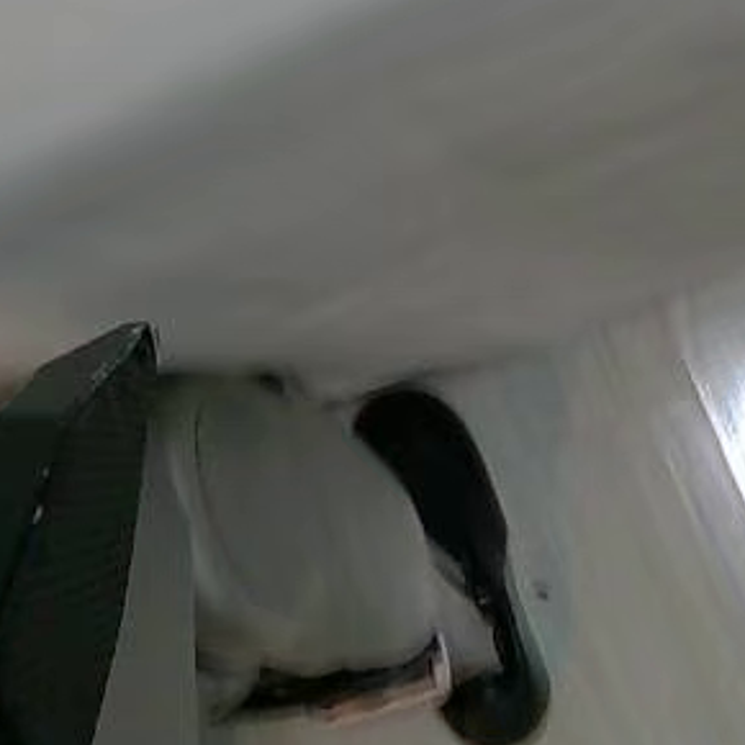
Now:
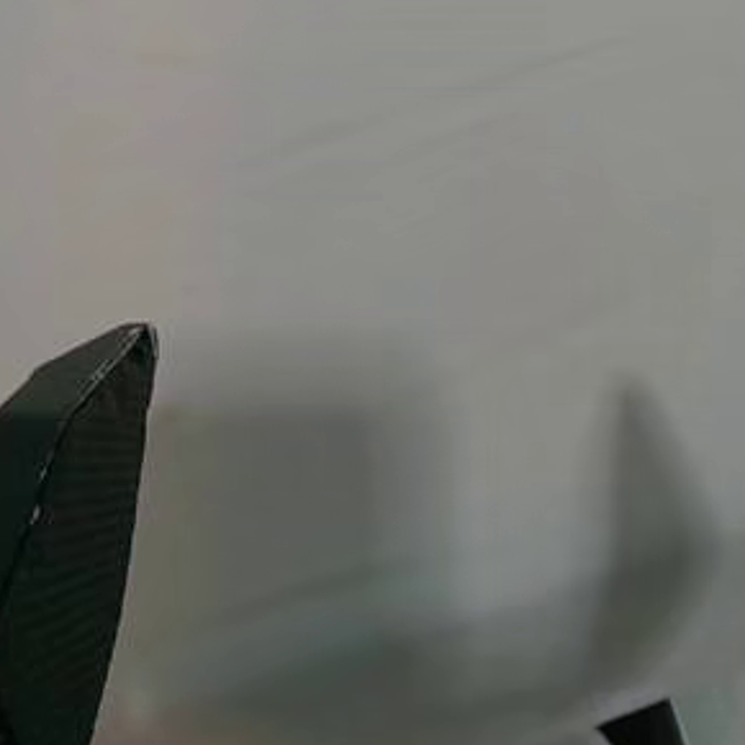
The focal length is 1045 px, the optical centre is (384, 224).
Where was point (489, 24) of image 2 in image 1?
out of view
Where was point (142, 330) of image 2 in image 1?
on the gripper
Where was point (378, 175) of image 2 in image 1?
out of view
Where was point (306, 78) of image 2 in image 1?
out of view
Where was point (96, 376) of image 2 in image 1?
on the gripper
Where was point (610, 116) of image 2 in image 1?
out of view
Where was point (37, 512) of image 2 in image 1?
on the gripper
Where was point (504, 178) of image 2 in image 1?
out of view
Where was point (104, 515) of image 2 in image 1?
on the gripper
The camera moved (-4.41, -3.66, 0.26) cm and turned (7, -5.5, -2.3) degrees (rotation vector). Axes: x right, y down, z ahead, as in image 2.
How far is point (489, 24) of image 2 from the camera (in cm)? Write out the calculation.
Same point in image 1: out of view, so can't triangulate
Depth by eye ≈ 17.7 cm
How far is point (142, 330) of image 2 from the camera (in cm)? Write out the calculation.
Same point in image 1: it moves with the camera, so can't triangulate
Depth by eye ≈ 11.0 cm
